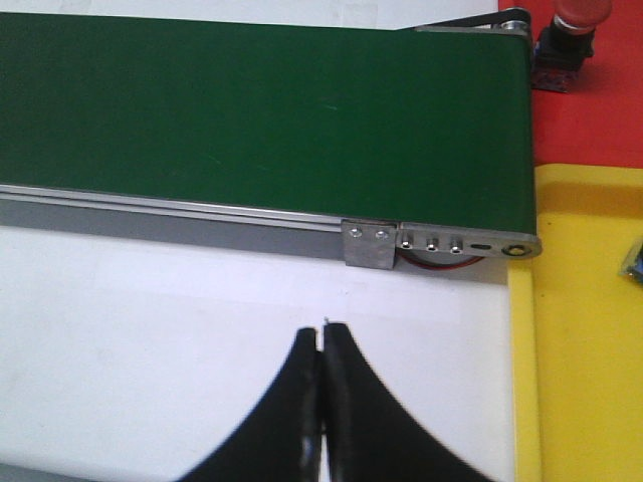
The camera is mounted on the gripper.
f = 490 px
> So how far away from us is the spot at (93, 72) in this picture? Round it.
Approximately 36 cm.
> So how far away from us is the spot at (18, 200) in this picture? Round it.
Approximately 33 cm.
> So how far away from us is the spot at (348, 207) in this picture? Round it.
Approximately 30 cm.
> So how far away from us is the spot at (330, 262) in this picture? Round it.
Approximately 36 cm.
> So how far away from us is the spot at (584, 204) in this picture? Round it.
Approximately 35 cm.
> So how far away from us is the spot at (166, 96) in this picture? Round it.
Approximately 34 cm.
